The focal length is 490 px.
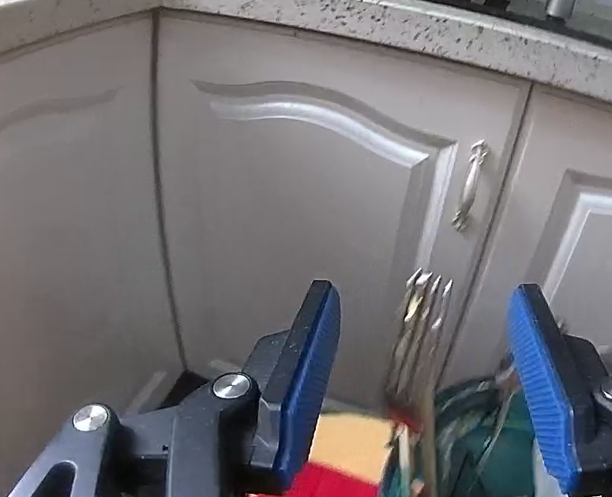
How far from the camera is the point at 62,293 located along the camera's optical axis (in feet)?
1.81

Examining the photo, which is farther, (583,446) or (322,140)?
(322,140)

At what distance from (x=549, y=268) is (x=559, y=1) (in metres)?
0.32

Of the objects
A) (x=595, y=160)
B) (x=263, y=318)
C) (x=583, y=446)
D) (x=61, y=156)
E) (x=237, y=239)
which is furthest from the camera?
(x=263, y=318)

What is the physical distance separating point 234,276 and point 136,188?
0.629 ft

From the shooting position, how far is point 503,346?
613 mm

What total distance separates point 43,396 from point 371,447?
1.457ft

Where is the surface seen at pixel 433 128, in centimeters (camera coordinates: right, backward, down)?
(13.2, -48.4, -12.5)

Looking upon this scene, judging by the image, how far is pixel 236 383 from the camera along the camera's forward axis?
8.9 cm

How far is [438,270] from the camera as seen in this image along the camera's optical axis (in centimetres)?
57.8

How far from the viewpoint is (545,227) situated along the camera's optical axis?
19.60 inches

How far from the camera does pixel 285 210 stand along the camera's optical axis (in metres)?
0.62

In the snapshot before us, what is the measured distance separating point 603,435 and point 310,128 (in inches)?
19.83

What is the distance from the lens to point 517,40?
383 millimetres

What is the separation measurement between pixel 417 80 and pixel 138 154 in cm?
37.8

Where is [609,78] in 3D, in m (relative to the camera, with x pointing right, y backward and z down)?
(0.276, -0.365, -0.155)

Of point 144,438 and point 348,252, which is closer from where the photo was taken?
point 144,438

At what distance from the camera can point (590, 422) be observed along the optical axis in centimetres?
6.9

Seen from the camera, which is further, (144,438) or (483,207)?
(483,207)

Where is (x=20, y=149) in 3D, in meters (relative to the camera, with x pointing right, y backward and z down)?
(-0.293, -0.422, -0.084)

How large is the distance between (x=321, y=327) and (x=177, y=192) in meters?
0.61

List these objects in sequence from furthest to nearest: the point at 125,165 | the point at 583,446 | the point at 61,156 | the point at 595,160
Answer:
the point at 125,165, the point at 61,156, the point at 595,160, the point at 583,446

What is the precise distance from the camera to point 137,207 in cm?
65.7
